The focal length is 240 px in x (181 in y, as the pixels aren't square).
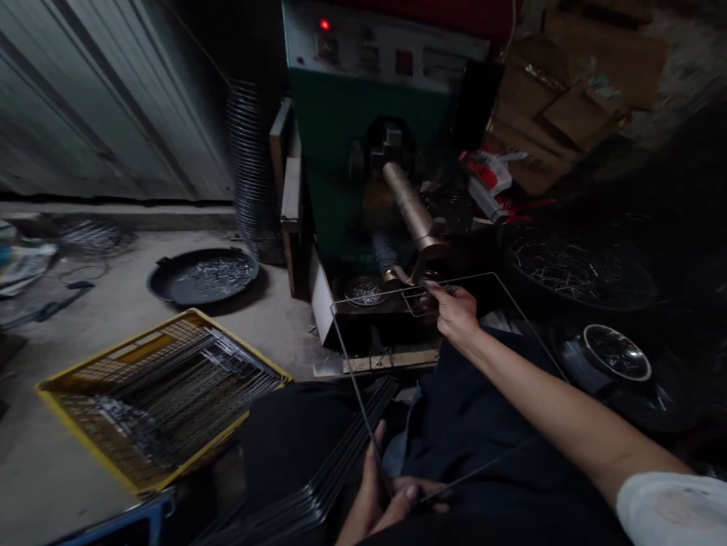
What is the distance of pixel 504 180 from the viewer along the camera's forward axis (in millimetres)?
641

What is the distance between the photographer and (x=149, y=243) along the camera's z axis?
1.376 m

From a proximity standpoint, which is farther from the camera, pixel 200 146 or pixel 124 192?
pixel 124 192

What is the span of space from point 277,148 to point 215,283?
0.963 meters

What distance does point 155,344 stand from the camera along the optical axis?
910 mm

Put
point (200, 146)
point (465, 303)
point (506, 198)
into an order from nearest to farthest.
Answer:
point (465, 303) < point (506, 198) < point (200, 146)

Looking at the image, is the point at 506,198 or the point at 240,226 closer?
the point at 506,198

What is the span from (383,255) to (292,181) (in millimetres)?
269

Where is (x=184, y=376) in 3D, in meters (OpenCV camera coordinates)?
(-0.587, 0.464, 0.905)

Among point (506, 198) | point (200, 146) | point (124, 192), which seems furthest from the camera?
point (124, 192)

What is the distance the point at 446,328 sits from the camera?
0.340 m

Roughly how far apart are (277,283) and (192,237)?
604mm

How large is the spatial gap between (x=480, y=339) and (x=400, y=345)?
0.779 m

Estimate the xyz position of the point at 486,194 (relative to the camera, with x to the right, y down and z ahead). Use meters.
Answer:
(0.255, -0.213, 0.452)

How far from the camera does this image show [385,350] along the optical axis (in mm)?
862

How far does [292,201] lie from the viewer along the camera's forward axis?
0.416 m

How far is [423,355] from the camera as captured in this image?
0.845 metres

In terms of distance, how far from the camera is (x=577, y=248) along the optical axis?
0.628m

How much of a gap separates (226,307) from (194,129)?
100.8 centimetres

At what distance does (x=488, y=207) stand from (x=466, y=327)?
31.6 cm

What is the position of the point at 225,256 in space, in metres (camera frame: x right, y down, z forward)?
(-0.661, -0.109, 1.294)

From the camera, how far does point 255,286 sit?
1.266 metres
